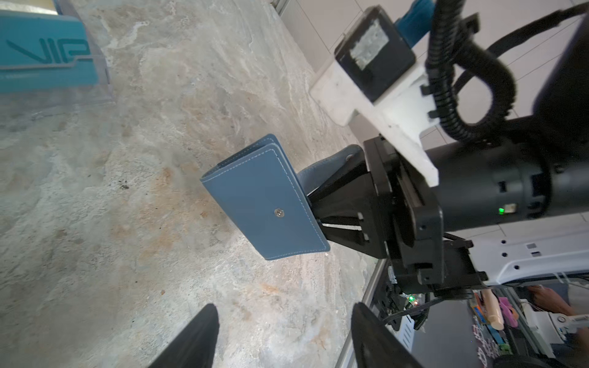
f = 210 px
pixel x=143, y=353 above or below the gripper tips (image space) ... Below
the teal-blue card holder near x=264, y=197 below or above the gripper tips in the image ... Above
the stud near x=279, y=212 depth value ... 17.3 cm
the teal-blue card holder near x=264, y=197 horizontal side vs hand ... Left
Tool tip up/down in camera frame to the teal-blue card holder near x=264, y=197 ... Up
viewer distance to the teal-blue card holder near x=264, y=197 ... 16.8 cm
